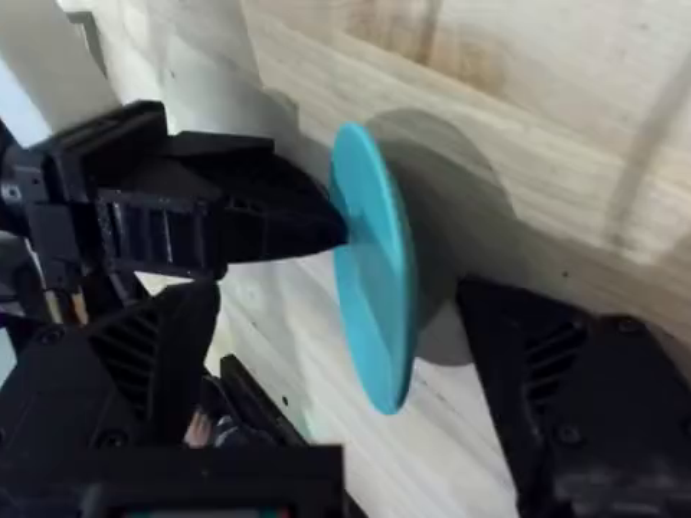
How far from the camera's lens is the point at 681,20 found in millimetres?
128

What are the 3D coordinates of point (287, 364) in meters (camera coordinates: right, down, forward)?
(-0.041, 0.074, 0.370)

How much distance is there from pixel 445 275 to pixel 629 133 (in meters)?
0.092

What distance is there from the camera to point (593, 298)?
170mm

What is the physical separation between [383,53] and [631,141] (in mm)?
99

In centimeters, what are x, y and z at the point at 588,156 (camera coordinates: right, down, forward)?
(7.1, -3.0, 15.6)

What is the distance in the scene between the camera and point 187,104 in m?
0.355

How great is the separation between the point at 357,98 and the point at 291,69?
0.048 meters

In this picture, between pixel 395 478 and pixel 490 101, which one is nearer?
pixel 490 101

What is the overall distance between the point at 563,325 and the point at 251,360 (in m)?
0.296

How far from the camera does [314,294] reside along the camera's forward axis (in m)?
0.307

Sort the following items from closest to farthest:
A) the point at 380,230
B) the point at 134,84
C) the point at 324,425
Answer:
1. the point at 380,230
2. the point at 324,425
3. the point at 134,84

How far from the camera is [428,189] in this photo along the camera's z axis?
210mm

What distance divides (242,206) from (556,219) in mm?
127

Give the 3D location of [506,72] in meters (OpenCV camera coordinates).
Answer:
(0.051, -0.059, 0.168)

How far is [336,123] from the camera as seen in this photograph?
241 mm

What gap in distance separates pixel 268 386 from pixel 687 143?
0.337 m

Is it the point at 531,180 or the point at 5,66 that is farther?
the point at 5,66

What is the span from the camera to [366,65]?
0.214 meters

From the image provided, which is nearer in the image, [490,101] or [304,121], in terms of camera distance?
[490,101]

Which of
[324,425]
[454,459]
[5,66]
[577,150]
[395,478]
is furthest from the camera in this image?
[324,425]

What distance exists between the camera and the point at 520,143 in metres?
0.172

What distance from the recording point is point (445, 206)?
206mm
